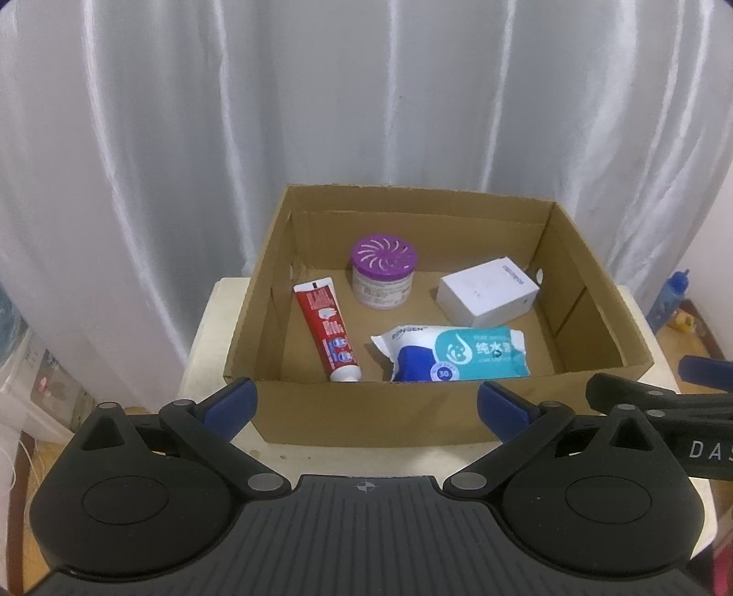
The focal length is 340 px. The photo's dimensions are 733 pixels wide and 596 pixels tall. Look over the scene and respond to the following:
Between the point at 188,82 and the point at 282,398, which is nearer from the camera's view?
the point at 282,398

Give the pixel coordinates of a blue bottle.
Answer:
(671, 298)

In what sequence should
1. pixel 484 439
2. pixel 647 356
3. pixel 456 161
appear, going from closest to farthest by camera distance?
pixel 647 356 → pixel 484 439 → pixel 456 161

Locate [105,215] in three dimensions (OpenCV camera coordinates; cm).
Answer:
(-28.8, -9.8, 28.6)

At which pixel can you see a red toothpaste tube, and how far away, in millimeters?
(326, 335), 277 millimeters

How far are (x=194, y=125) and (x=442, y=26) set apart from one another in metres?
0.271

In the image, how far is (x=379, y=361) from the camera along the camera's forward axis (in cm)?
27.8

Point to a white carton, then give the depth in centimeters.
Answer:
(488, 294), 29.3 centimeters

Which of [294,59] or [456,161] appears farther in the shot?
[456,161]

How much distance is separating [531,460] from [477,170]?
1.164ft

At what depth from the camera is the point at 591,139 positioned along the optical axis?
31.5cm

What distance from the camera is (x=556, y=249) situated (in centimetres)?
28.7

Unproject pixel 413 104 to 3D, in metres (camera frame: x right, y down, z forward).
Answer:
(0.049, -0.202, 0.300)

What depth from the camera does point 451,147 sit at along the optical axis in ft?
1.092

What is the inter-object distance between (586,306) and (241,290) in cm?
33.9

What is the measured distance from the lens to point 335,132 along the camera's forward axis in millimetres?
319

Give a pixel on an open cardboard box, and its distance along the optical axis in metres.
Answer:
[367,422], 0.201 metres

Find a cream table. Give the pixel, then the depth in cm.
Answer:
[206, 335], 30.6 cm

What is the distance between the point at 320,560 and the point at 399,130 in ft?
1.172

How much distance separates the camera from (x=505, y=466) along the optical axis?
0.207 feet

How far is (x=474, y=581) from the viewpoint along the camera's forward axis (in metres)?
0.036

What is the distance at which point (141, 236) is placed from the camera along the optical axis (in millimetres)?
330

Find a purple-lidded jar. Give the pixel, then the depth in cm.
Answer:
(383, 272), 29.4 cm
